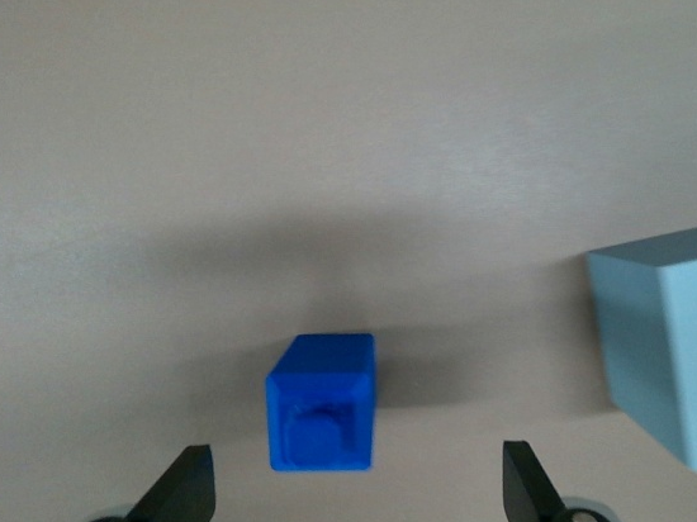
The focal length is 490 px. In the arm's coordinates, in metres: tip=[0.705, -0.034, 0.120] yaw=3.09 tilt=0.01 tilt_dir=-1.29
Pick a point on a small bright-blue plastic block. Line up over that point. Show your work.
Small bright-blue plastic block: at (321, 384)
Where the gripper would land: (371, 382)
Offset right in the picture ≈ -0.020 m
Offset up in the picture ≈ 0.002 m
Picture right, in the arm's axes = (cos(yaw), sin(yaw)) = (cos(3.09), sin(3.09)) = (-0.999, 0.052)
Picture up, in the arm's axes = (-sin(yaw), cos(yaw)) = (-0.052, -0.999)
Move = offset right · picture right + offset up · picture up = -0.020 · (-0.999, 0.052) + 0.002 · (-0.052, -0.999) = (0.020, -0.003) m
Goal = tip + move = (0.705, -0.034) + (0.020, -0.003) = (0.725, -0.037) m
Distance to move = √(0.020² + (-0.003)²) = 0.02022 m
Lined up already (within 0.02 m)? 0.02022 ≥ 0.02, so no
